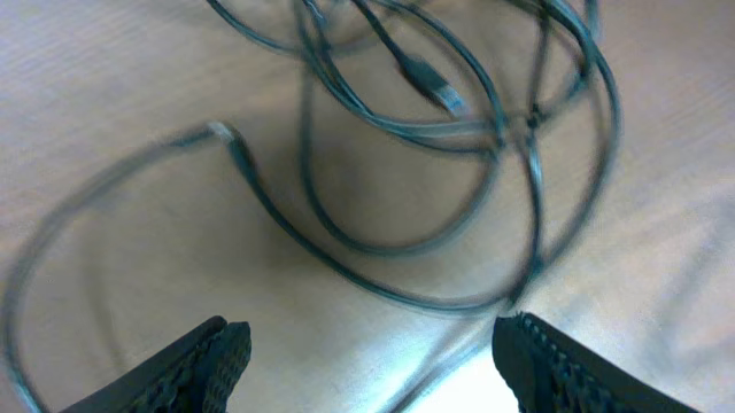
(1) How far left/right must the TCP travel to sit in line with the small plug located at x=422, y=75? Measure in millimeters. Roughly is fine. Positive means right.
Solution: 30
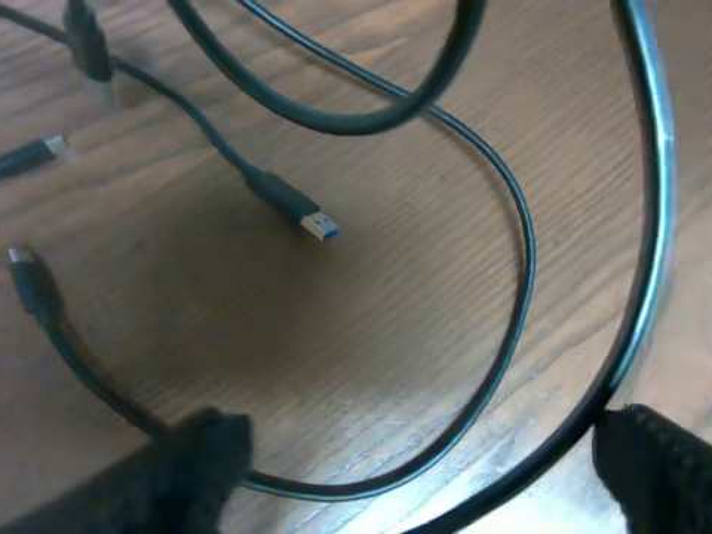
(2) How far left/right must the TCP travel to sit in line with the small plug located at x=85, y=54? Measure in millimeters. Roughly is fine. Use signs: + is right.
Solution: -153
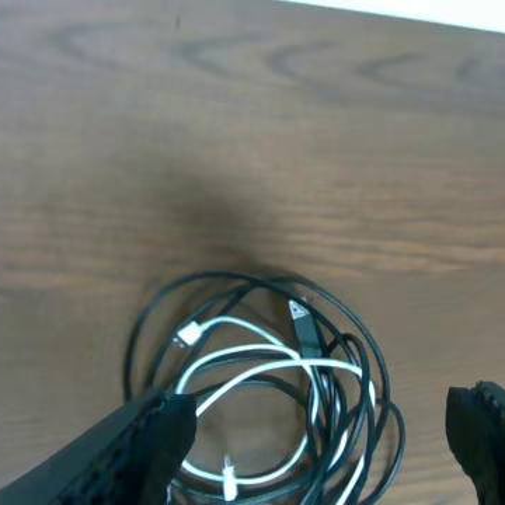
(3) How far left/right must the TCP travel to sit in line with the white plug located at x=227, y=479? Measure in millimeters. Roughly is fine. Count right as positive.
Solution: -60
